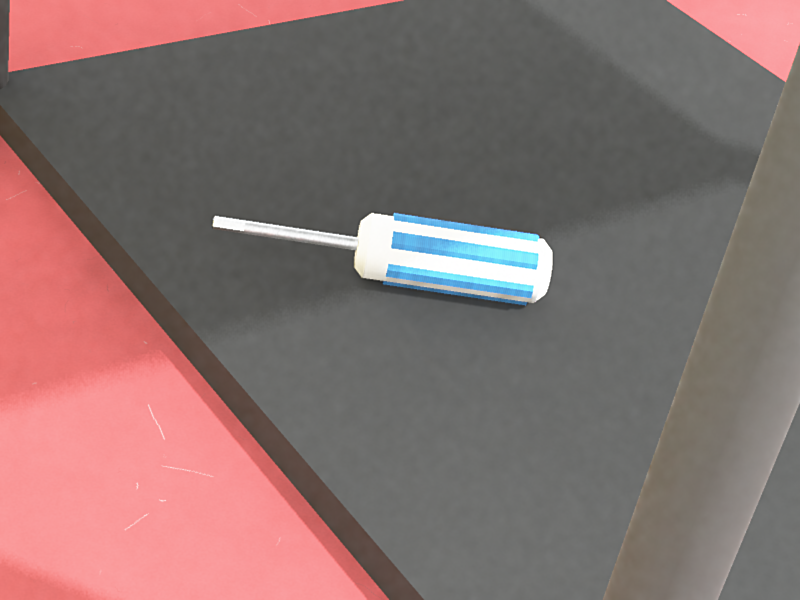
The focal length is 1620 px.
If I'm looking through this camera, how far away is the screwdriver near 432,255? I need it in m.
0.51 meters
What's the depth to the point at 604,459? I need it in m.
0.47 meters
The point at 279,450 further away than the point at 634,182? (Y/N)
N
The point at 717,121 is how far from the camera? I need it in m.
0.64 meters
depth from camera for the point at 219,104
I need it in m.
0.59 meters
